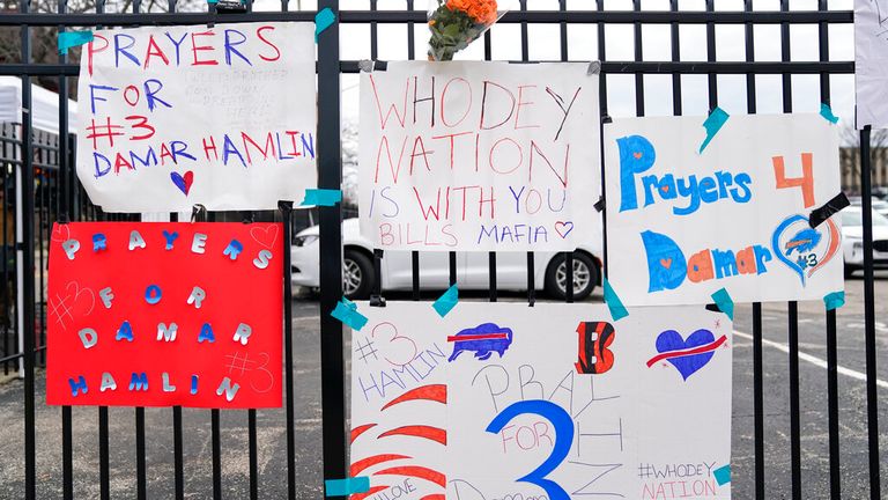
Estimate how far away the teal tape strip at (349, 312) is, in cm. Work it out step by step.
Opposite edges: (336, 304), (365, 324)
True size ≈ 12.9 cm
Size in pixels = sqrt((365 - 336)^2 + (324 - 304)^2) = 35 px
Focal length ≈ 730 px
Distance = focal length * true size / size in pixels = 730 * 12.9 / 35 = 269.1 cm
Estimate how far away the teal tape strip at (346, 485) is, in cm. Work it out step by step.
Opposite edges: (324, 489), (370, 484)
True size ≈ 17.1 cm
Size in pixels = sqrt((370 - 324)^2 + (489 - 484)^2) = 46 px
Distance = focal length * true size / size in pixels = 730 * 17.1 / 46 = 271.4 cm
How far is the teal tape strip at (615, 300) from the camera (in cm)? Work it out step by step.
Opposite edges: (604, 279), (623, 318)
True size ≈ 15.8 cm
Size in pixels = sqrt((623 - 604)^2 + (318 - 279)^2) = 43 px
Distance = focal length * true size / size in pixels = 730 * 15.8 / 43 = 268.2 cm
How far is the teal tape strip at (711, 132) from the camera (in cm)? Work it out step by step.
Opposite edges: (728, 113), (698, 152)
True size ≈ 17.9 cm
Size in pixels = sqrt((728 - 698)^2 + (152 - 113)^2) = 49 px
Distance = focal length * true size / size in pixels = 730 * 17.9 / 49 = 266.7 cm
